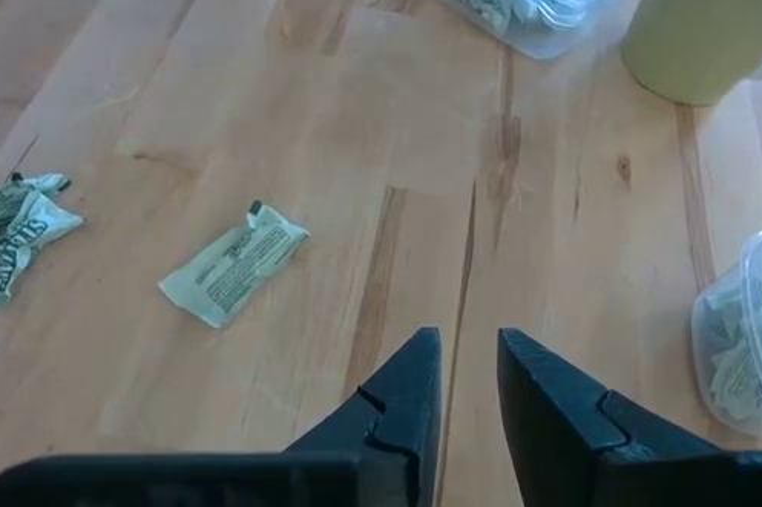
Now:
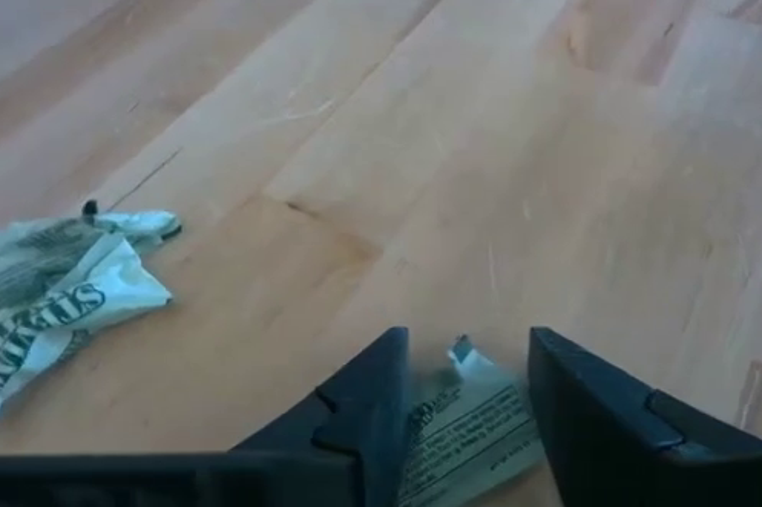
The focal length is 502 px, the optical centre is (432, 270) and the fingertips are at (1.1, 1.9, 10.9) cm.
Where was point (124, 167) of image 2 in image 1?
[1, 151]
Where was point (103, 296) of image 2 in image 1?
[45, 223]
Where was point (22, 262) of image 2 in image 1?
out of view
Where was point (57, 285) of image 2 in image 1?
[10, 225]
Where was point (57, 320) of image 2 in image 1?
[25, 240]
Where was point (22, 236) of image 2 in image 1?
out of view
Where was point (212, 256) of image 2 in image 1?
[97, 194]
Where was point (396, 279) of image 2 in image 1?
[213, 185]
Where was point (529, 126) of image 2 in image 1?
[268, 88]
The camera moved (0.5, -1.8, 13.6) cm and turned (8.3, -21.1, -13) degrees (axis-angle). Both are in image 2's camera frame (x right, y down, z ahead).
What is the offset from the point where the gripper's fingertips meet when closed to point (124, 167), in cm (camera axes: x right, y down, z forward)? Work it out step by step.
Match in image 1: (1, 151)
Lens distortion: small
Corrected for the turn = (1, 151) rotated by (-8.3, 21.1, 13) degrees = (280, 185)
Disparity in x = 280 − 124 = 156 px
Pixels from centre = 280 − 432 = -152 px
Depth = (focal length × move right − pixels from centre × move ahead) / disparity = (502 × 0.5 − (-152) × 13.6) / 156 = (251 − (-2067.2)) / 156 = 2318.2 / 156 = 14.9 cm
Right of the camera = (x − centre x) × depth / focal length = (124 − 432) × 14.9 / 502 = -9.1 cm
Down from the camera = (y − centre y) × depth / focal length = (167 − 270) × 14.9 / 502 = -3.1 cm
Offset = (right, down, depth) − fingertips = (-9.1, -3.1, 14.9) − (1.1, 1.9, 10.9) = (-10.2, -5.0, 4.0) cm
Would closing now pinch that exact spot? no
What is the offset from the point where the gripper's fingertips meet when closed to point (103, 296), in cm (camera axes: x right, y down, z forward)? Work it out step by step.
Match in image 1: (45, 223)
Lens distortion: small
Corrected for the turn = (45, 223) rotated by (-8.3, 21.1, 13) degrees = (293, 246)
Disparity in x = 293 − 103 = 190 px
Pixels from centre = 293 − 432 = -139 px
Depth = (focal length × move right − pixels from centre × move ahead) / disparity = (502 × 0.5 − (-139) × 13.6) / 190 = (251 − (-1890.4)) / 190 = 2141.4 / 190 = 11.3 cm
Right of the camera = (x − centre x) × depth / focal length = (103 − 432) × 11.3 / 502 = -7.4 cm
Down from the camera = (y − centre y) × depth / focal length = (296 − 270) × 11.3 / 502 = 0.6 cm
Offset = (right, down, depth) − fingertips = (-7.4, 0.6, 11.3) − (1.1, 1.9, 10.9) = (-8.5, -1.3, 0.4) cm
Would closing now pinch that exact spot? no
